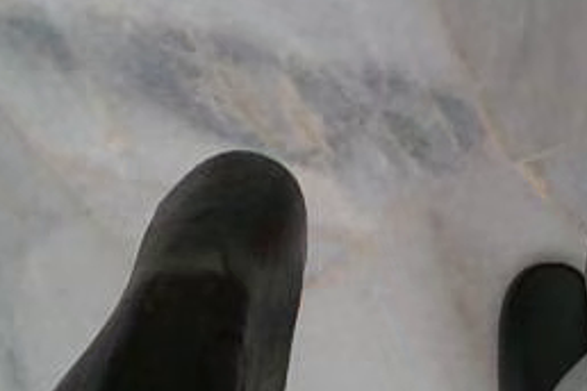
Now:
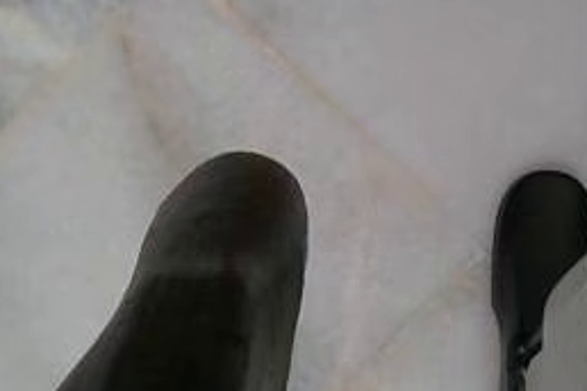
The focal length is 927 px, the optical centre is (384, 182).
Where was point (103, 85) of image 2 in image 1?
[410, 260]
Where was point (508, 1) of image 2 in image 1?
out of view
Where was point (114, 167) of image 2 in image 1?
[416, 345]
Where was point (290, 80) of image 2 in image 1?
out of view
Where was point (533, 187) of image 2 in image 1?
out of view
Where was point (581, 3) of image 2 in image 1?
out of view
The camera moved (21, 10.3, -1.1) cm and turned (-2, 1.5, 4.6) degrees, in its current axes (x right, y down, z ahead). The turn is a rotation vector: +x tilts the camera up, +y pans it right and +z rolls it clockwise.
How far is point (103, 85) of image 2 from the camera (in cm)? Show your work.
Match in image 1: (410, 260)
Lens distortion: small
Without the rotation = (410, 260) rotated by (2, -1.5, -4.6) degrees = (391, 226)
Shift in x = 391 - 103 = 288 px
Pixels from centre = 391 - 384 = 7 px
Depth = (focal length * move right - pixels from centre * move ahead) / shift = (927 * 21 - 7 * (-1.1)) / 288 = (19467 - (-7.7)) / 288 = 19474.7 / 288 = 67.6 cm
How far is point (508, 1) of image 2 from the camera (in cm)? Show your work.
Match in image 1: out of view, so can't triangulate
Depth: about 65.1 cm
